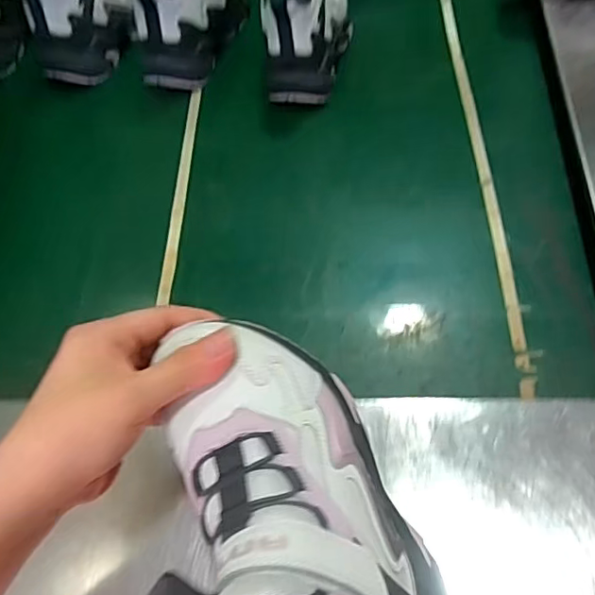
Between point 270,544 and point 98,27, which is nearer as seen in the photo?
point 270,544

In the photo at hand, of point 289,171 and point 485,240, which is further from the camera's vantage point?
point 289,171

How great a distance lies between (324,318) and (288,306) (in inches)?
1.36

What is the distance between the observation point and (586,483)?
0.351 m

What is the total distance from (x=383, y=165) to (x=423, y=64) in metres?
0.184

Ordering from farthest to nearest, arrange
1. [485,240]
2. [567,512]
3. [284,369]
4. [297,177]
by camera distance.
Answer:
1. [297,177]
2. [485,240]
3. [567,512]
4. [284,369]

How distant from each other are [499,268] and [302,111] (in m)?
0.292

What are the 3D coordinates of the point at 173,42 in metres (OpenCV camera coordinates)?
(-0.124, -0.266, 0.645)

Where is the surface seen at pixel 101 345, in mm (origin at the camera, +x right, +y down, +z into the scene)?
(-96, 26, 298)

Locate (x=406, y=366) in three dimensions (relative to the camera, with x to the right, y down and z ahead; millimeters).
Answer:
(94, 60, 454)

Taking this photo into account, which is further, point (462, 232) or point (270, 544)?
point (462, 232)

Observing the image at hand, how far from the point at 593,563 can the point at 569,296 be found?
23.3 cm

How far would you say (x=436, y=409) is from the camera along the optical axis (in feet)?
1.306

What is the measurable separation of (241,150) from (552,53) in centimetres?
35.6

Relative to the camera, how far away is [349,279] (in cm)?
51.2

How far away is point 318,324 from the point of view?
0.486m

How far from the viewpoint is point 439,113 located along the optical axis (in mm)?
624

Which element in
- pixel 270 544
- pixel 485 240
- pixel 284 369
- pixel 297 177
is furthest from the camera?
pixel 297 177

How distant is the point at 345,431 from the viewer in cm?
29.7

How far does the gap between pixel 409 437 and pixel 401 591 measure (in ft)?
0.473

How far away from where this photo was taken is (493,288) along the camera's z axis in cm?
48.8

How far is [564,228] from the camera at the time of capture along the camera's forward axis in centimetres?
51.8

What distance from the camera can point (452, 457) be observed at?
372 millimetres
